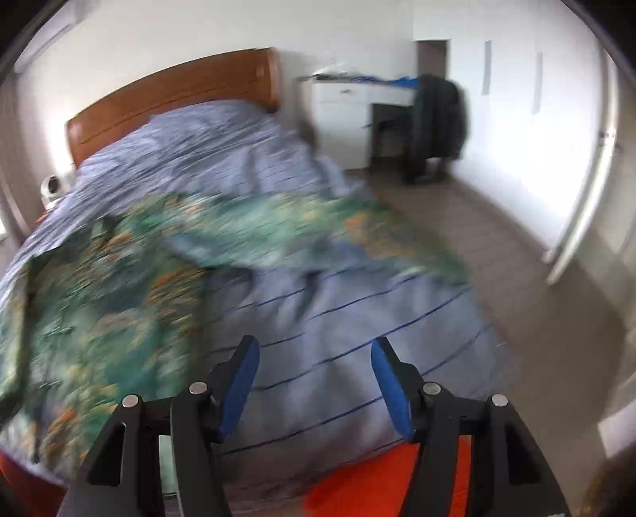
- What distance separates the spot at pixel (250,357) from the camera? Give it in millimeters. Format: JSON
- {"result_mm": 101}
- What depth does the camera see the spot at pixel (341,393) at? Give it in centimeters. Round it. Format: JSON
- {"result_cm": 20}
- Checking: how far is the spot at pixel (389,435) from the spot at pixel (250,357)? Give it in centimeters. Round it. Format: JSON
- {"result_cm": 15}
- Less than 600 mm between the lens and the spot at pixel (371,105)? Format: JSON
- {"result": false}
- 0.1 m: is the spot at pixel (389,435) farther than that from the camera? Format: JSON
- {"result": true}
